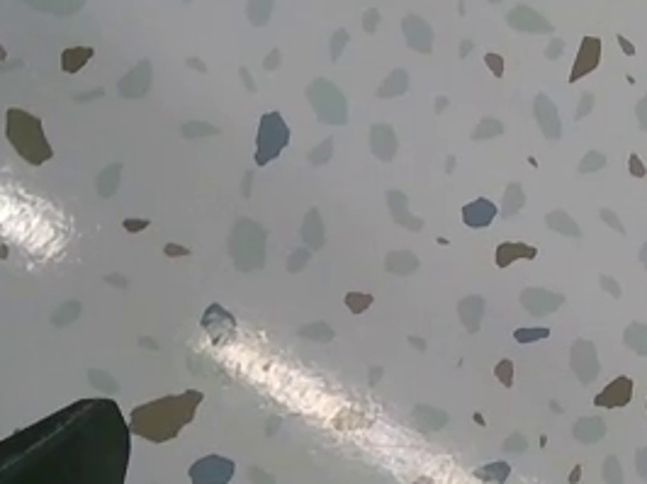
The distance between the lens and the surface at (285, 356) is 35.1 cm.
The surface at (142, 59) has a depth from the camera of 35.7 cm.
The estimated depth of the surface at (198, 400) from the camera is 34.0 cm.
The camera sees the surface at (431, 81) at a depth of 38.7 cm.
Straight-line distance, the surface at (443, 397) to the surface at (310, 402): 5.3 cm.
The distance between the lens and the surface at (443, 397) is 36.4 cm.
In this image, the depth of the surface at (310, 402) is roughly 35.0 cm.
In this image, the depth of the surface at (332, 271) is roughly 36.1 cm.
